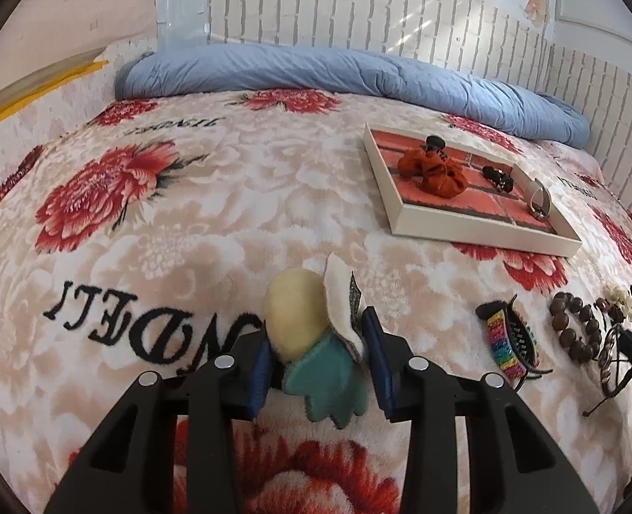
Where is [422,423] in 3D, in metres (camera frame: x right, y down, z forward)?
(0.026, 0.042, 0.052)

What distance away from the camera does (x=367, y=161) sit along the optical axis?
34.9 cm

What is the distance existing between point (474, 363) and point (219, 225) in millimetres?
246

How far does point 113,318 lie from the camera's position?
0.152 meters

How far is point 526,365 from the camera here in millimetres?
135

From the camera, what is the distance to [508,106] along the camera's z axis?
654 millimetres

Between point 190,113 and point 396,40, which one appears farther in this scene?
point 396,40

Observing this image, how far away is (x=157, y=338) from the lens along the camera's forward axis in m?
0.150

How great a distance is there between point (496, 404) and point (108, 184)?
16.95 inches

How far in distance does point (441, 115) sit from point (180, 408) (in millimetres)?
901

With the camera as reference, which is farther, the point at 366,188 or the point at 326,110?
the point at 326,110

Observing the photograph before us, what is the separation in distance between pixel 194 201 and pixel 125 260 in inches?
3.93

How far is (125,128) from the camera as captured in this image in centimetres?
46.5

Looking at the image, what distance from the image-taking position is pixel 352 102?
2.024ft

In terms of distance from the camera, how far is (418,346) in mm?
166

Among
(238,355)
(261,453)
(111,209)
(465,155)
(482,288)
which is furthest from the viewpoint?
(465,155)

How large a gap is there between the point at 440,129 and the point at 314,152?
39.0cm

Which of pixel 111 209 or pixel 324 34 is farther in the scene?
pixel 324 34

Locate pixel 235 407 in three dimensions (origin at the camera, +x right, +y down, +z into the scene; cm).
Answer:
(-2.3, 4.3, 6.3)

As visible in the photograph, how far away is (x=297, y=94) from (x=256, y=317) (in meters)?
0.664

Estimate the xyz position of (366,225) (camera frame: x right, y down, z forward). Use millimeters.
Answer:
(49, -30, 249)

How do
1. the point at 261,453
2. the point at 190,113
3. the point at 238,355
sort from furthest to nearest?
the point at 190,113 > the point at 261,453 > the point at 238,355

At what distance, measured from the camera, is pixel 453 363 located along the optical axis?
0.157 meters
